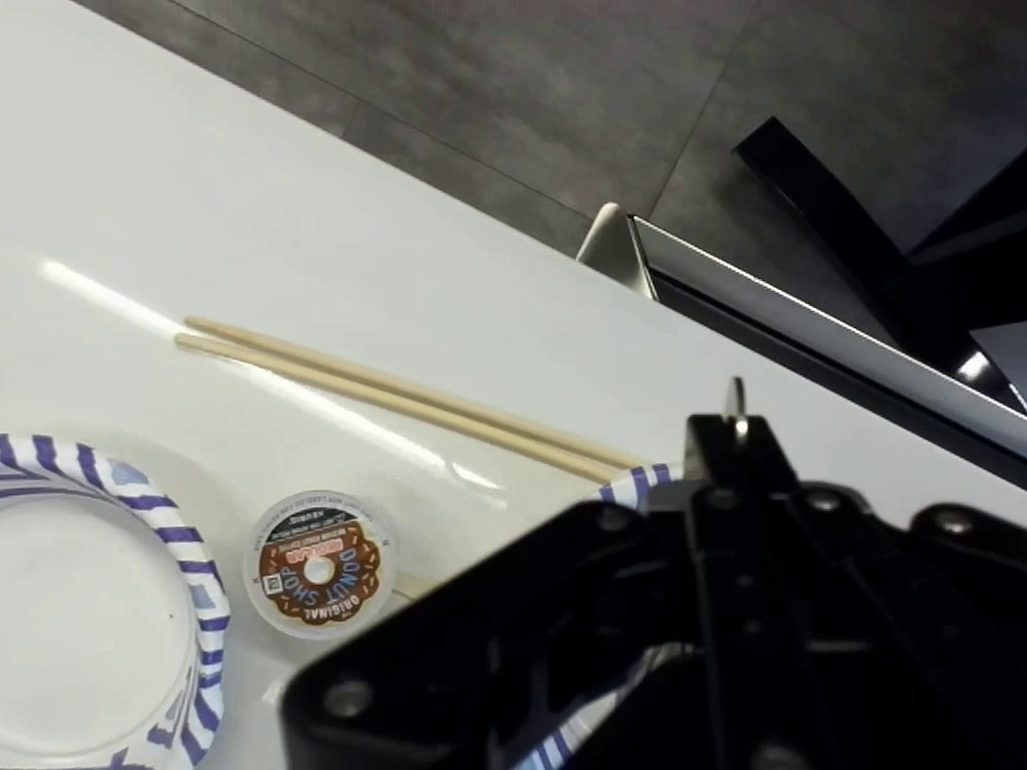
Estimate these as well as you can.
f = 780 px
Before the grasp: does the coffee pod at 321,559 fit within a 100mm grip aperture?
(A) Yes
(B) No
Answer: (A) Yes
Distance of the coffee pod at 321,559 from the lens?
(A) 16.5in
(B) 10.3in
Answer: (B) 10.3in
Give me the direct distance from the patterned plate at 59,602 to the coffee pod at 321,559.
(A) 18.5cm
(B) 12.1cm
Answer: (B) 12.1cm
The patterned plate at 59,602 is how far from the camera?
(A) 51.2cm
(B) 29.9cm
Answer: (B) 29.9cm
